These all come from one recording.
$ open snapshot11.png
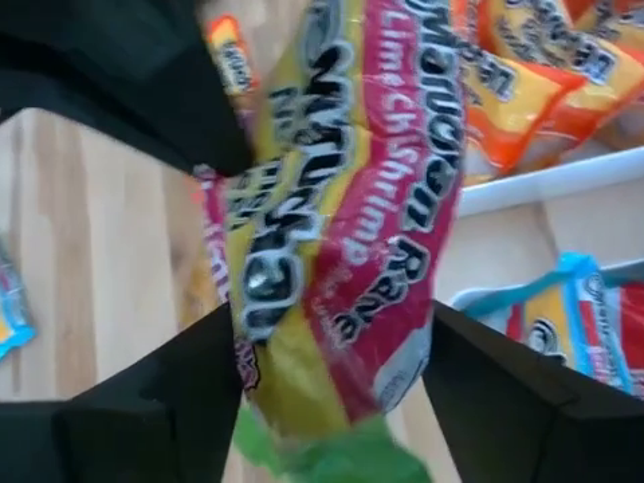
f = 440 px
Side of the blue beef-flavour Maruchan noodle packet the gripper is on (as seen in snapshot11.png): left
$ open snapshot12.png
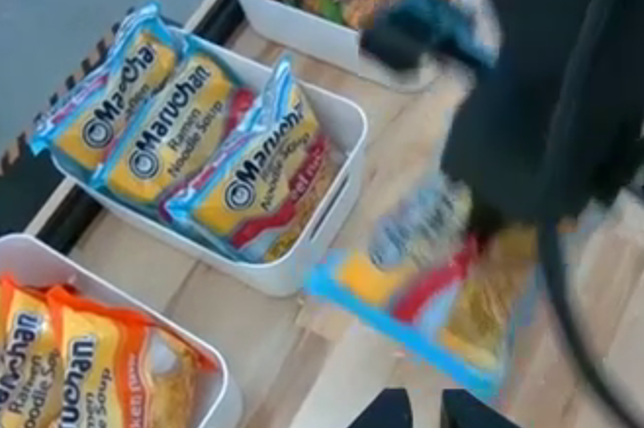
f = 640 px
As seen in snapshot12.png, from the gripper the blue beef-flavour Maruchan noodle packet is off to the left.
